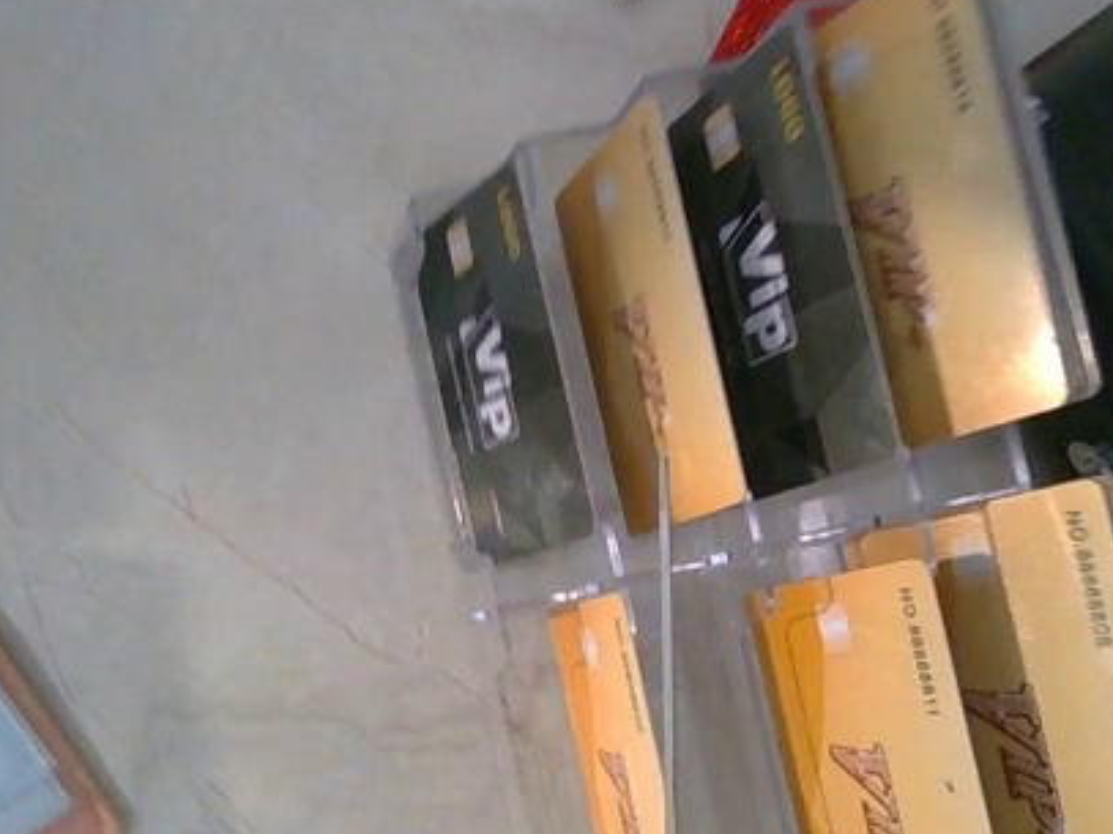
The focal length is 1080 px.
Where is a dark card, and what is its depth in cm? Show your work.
Location: (488, 321)
Opposite edges: (459, 205), (535, 550)
Size in pixels = √((535 − 459)² + (550 − 205)²) = 353 px
Actual size ≈ 8.3 cm
Depth = focal length × actual size / size in pixels = 1080 × 8.3 / 353 = 25.4 cm
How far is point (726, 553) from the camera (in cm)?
23.1
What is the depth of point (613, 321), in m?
0.222
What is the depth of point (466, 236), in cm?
25.2
